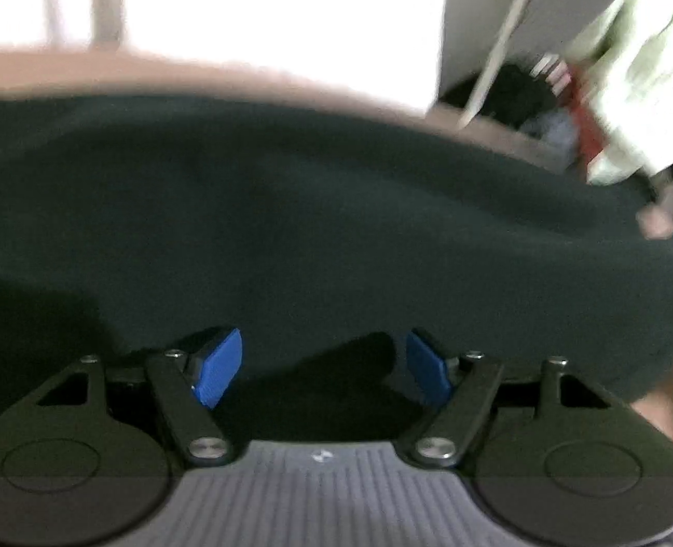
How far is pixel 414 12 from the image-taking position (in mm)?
491

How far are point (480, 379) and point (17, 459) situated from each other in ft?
0.333

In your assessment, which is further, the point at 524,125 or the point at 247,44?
the point at 524,125

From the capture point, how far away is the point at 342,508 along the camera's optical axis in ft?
0.166

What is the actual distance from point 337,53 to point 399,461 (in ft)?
1.851

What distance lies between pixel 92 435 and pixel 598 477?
0.094 m

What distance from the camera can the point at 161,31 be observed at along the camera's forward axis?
1.354 ft

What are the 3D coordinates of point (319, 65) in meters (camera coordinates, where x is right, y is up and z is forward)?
(-0.022, 0.300, 0.508)

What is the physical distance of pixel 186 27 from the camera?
0.419 meters

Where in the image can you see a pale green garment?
(653, 76)

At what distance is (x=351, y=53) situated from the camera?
1.675ft

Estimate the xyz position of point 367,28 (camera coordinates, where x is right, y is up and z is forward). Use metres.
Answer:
(0.049, 0.357, 0.491)

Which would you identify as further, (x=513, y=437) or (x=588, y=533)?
(x=513, y=437)

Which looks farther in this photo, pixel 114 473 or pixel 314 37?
pixel 314 37

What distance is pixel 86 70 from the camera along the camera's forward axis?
0.334 meters

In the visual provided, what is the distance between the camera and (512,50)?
0.699m

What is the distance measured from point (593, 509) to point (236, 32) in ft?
1.869

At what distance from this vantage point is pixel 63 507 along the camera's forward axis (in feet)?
0.140
